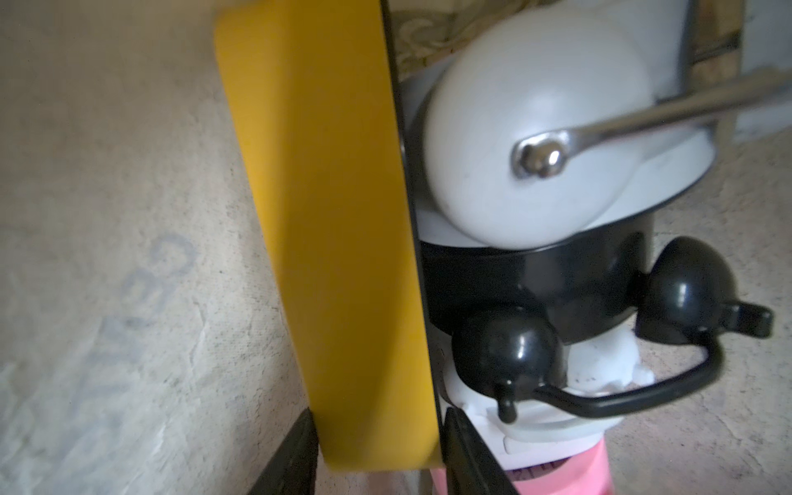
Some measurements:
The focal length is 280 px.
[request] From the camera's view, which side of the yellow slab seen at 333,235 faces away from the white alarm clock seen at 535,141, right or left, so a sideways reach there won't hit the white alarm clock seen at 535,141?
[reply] left
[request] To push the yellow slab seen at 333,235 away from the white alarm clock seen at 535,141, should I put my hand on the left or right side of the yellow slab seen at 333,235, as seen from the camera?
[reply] right
